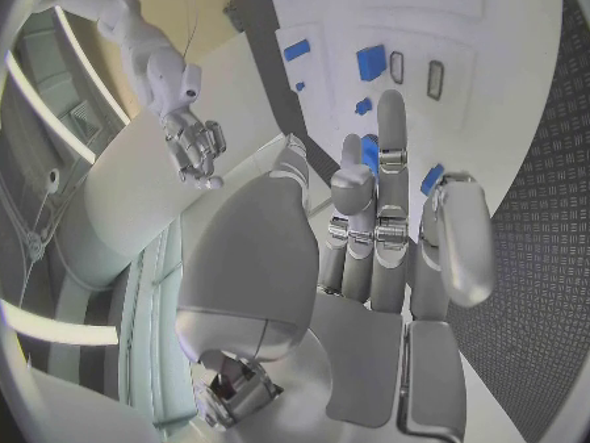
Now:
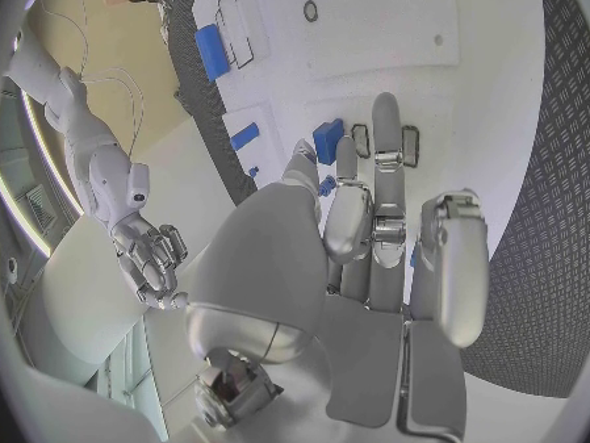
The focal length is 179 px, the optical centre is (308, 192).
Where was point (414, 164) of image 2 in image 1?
[437, 97]
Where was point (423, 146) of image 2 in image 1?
[446, 83]
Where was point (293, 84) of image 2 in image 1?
[345, 9]
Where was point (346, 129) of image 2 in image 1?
[386, 54]
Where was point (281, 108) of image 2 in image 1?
[332, 29]
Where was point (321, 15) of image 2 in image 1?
out of view
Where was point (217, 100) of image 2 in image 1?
[272, 16]
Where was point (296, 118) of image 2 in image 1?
[344, 40]
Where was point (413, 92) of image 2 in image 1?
[442, 34]
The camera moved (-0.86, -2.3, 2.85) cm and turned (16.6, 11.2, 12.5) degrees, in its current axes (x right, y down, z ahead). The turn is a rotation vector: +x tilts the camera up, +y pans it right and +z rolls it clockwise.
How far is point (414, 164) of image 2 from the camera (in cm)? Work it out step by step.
Match in image 1: (437, 97)
Lens distortion: too large to triangulate
Depth ≈ 10.6 cm
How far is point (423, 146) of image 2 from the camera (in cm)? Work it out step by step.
Match in image 1: (446, 83)
Lens distortion: too large to triangulate
Depth ≈ 9.6 cm
